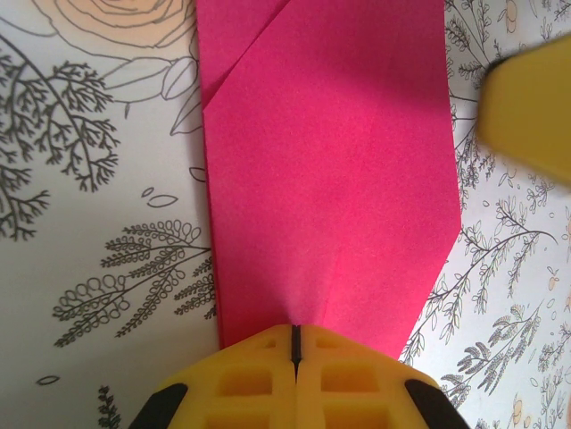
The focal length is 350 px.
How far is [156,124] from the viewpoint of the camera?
7.2 centimetres

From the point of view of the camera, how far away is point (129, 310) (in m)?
0.07

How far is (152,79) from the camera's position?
0.07 m

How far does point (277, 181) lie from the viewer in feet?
0.29

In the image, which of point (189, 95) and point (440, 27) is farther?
point (440, 27)

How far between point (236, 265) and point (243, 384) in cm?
2.6

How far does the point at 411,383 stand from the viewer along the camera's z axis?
0.06 metres

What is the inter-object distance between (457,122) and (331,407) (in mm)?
118

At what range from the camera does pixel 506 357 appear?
0.18 metres

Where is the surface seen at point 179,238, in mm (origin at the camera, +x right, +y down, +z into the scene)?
(-24, 5, 77)

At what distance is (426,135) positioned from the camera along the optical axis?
0.396ft

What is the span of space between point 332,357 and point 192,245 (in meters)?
0.04

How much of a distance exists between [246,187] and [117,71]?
1.40 inches

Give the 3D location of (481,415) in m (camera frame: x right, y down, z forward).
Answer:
(0.093, 0.097, 0.167)

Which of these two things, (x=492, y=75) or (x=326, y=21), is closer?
(x=492, y=75)

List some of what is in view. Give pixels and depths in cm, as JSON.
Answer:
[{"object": "folded magenta paper", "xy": [326, 179], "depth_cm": 9.7}]

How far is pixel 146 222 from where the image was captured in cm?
7.2
